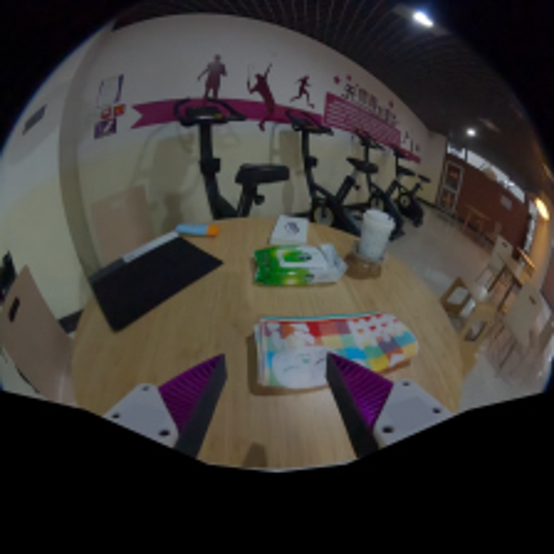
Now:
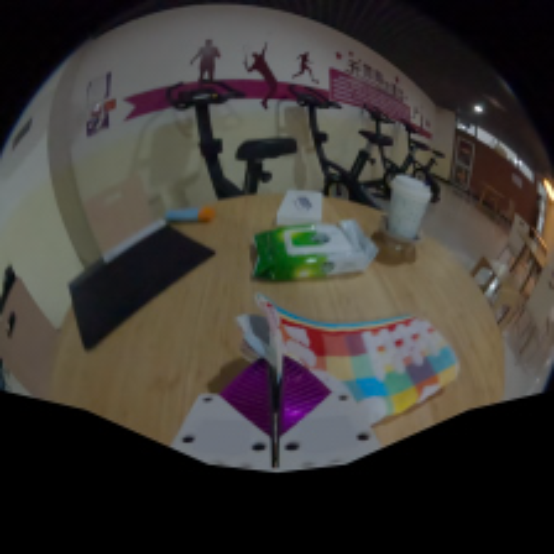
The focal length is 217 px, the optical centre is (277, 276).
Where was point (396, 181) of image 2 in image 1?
[366, 214]
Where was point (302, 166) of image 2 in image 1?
[291, 188]
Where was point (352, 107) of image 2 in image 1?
[343, 132]
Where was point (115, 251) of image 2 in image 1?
[134, 253]
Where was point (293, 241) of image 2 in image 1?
[284, 257]
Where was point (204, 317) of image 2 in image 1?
[218, 308]
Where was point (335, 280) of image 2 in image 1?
[314, 288]
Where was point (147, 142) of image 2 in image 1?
[150, 153]
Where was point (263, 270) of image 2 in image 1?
[262, 278]
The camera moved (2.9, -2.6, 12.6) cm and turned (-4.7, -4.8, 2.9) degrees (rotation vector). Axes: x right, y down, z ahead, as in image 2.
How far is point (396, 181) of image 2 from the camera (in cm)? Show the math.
In image 1: (366, 214)
Lens distortion: too large to triangulate
Depth ≈ 35.0 cm
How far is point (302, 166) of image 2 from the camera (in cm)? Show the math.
In image 1: (291, 188)
Lens distortion: too large to triangulate
Depth ≈ 227.8 cm
